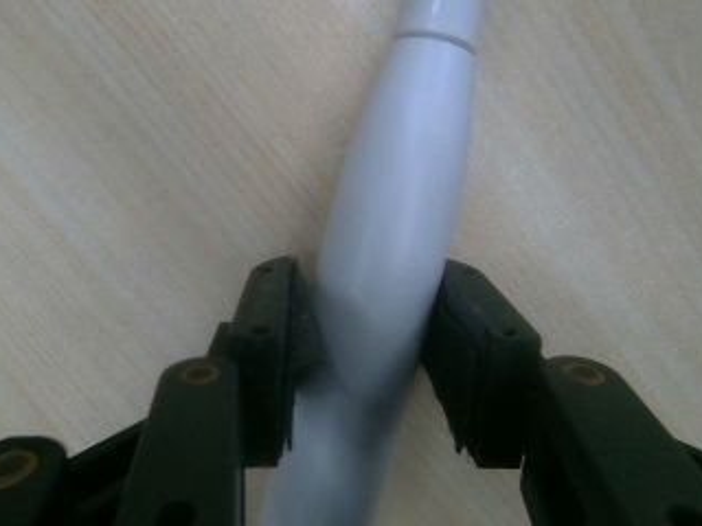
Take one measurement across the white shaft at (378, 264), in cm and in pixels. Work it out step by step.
True span ≈ 2.1 cm
Edge pixels: (320, 250), (437, 279)
Apparent span = √((437 − 320)² + (279 − 250)²) = 121 px
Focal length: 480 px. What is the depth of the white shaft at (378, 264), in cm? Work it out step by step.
Distance from the camera = focal length × true span / apparent span = 480 × 2.1 / 121 = 8.3 cm
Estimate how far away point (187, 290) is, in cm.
11.5
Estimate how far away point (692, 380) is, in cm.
11.5
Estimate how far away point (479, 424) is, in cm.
7.3
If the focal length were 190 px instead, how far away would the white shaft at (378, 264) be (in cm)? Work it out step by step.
Distance from the camera = focal length × true span / apparent span = 190 × 2.1 / 121 = 3.3 cm
